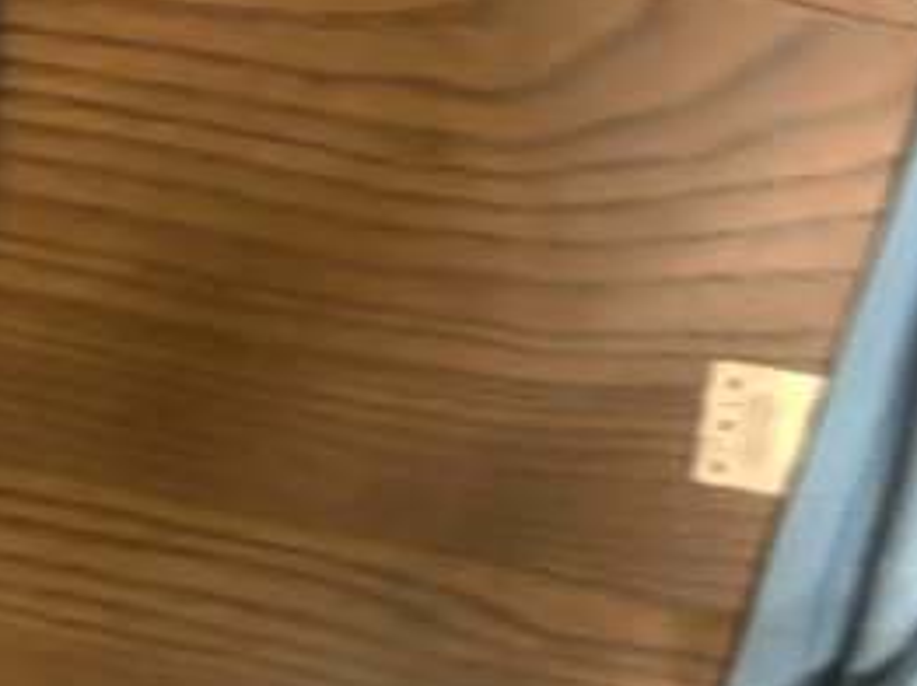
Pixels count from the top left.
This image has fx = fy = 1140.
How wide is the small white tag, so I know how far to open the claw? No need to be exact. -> ~2 centimeters
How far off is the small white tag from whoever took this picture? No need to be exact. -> ~24 centimeters
